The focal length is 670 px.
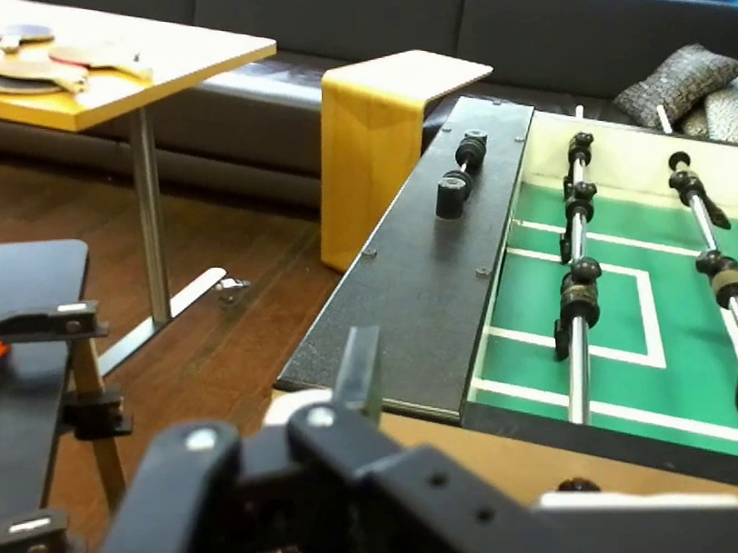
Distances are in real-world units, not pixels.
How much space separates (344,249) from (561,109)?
1159mm

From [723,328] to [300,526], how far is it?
2.426 feet

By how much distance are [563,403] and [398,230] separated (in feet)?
0.72

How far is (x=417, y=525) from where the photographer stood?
0.08 m

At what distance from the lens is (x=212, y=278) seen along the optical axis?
2.12 m

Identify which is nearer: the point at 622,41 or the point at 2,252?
the point at 2,252

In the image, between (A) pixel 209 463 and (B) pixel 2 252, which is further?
(B) pixel 2 252

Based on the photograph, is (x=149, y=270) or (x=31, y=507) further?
(x=149, y=270)

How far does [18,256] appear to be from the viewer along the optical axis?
2.193ft

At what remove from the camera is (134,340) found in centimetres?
171.6

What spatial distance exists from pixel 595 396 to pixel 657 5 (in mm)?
2662

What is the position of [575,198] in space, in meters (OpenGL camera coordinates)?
(0.250, 0.095, -0.786)

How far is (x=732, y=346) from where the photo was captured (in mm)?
697

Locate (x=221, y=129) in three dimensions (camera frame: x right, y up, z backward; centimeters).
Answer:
(-55.2, 55.7, -258.7)

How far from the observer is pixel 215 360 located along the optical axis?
196.5 centimetres

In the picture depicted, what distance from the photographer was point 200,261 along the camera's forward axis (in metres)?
2.43

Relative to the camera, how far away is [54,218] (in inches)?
100.93
